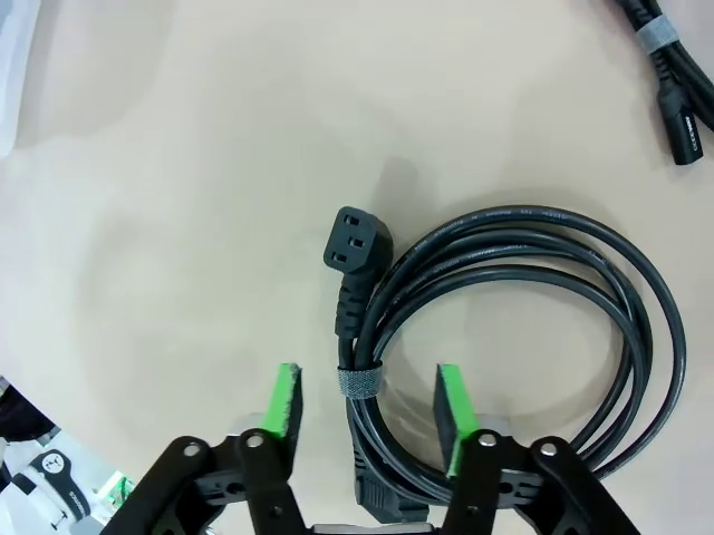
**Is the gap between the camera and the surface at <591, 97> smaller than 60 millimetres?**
no

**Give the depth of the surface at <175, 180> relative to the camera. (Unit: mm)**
196 millimetres

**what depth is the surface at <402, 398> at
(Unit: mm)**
203 millimetres

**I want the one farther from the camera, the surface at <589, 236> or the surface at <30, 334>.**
the surface at <30, 334>

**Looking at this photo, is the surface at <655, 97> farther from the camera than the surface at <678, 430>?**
no

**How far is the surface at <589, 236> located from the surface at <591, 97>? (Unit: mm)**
59 millimetres

